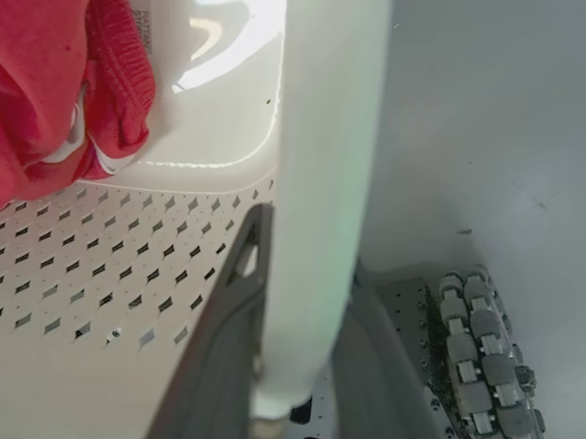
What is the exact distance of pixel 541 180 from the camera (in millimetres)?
424

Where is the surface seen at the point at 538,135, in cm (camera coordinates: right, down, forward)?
(21.5, -7.4, 40.6)

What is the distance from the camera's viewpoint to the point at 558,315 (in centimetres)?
48.3

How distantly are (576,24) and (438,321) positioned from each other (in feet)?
0.90

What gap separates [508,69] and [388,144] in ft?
0.39

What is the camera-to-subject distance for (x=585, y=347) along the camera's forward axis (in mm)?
493

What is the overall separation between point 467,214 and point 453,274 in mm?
60

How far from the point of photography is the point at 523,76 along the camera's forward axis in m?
0.39

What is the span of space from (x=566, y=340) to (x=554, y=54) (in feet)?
0.97

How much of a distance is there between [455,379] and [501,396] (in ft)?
0.11

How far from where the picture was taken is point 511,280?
18.75 inches

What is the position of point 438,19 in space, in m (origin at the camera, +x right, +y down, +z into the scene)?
(0.121, -0.167, 0.379)

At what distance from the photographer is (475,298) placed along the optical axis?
389mm

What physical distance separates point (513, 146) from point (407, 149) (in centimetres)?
9.2

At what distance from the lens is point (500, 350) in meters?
0.35

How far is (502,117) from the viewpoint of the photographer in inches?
15.96

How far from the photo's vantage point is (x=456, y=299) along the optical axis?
1.317 ft

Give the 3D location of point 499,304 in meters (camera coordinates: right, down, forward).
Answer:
(0.212, 0.086, 0.486)
